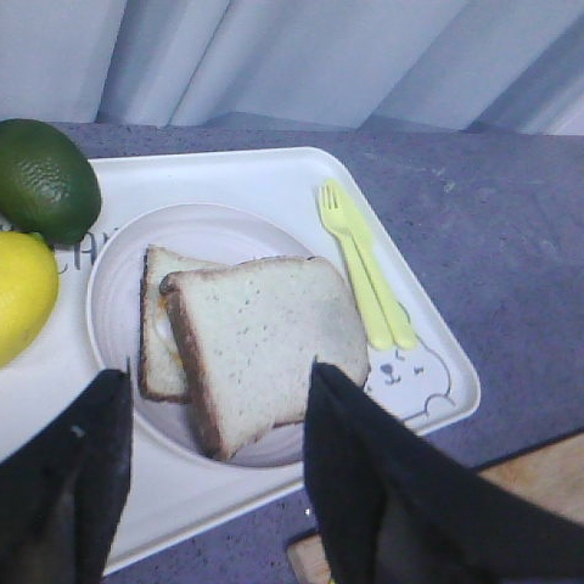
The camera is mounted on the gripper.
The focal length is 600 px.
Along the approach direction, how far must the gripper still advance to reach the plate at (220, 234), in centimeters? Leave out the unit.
34
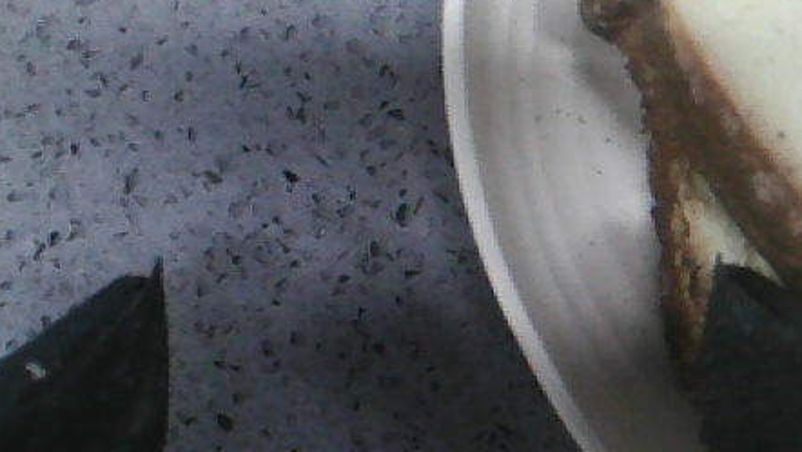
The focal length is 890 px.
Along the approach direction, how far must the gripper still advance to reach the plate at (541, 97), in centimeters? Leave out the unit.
5
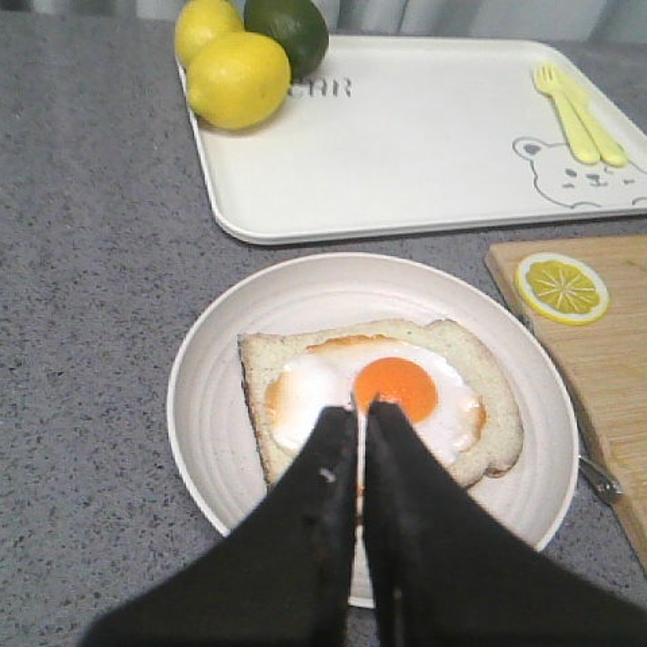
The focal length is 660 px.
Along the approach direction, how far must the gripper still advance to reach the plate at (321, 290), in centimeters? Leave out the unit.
27
